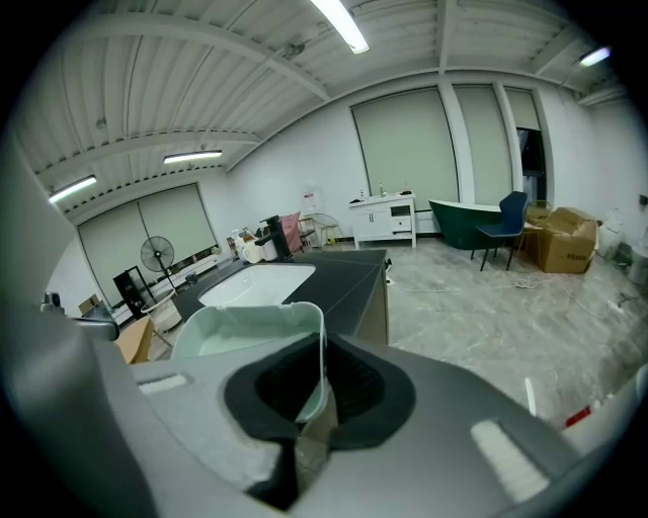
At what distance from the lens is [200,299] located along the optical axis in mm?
450

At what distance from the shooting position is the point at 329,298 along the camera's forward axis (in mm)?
309

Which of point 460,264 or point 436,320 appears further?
point 460,264

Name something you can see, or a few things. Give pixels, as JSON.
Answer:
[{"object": "container", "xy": [244, 335]}]

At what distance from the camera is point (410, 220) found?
6.805ft

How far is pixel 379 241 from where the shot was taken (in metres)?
2.803

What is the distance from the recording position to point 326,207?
315.6cm

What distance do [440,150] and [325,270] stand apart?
3.036 metres

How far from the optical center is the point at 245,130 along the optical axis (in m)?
2.502

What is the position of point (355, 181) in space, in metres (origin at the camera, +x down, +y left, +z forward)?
(-1.473, -0.550, 2.692)

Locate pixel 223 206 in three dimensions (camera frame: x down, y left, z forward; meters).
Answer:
(-1.638, 3.238, 4.118)

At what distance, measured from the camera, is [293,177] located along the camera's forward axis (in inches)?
126.43

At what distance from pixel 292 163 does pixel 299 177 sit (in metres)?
0.381

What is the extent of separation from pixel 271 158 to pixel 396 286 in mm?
3863

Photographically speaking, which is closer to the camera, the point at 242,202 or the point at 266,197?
the point at 266,197

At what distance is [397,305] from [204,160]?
5.213 metres

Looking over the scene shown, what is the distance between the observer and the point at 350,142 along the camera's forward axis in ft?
7.916
